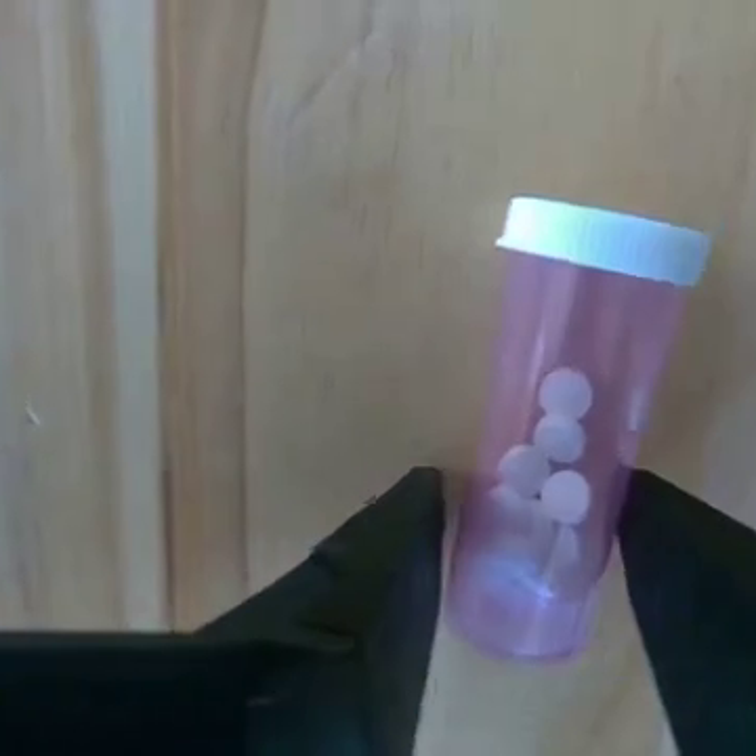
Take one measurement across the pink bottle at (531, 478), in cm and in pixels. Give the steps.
Physical size: about 6.7 cm
Opposite edges: (479, 646), (614, 213)
Apparent size = sqrt((614 - 479)^2 + (646 - 213)^2) = 454 px
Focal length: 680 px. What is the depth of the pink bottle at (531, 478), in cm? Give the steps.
Depth = focal length * physical size / apparent size = 680 * 6.7 / 454 = 10.0 cm
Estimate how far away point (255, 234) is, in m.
0.107
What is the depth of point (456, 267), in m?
0.113
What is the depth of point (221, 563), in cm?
11.9
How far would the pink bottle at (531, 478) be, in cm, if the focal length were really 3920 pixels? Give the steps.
Depth = focal length * physical size / apparent size = 3920 * 6.7 / 454 = 57.9 cm
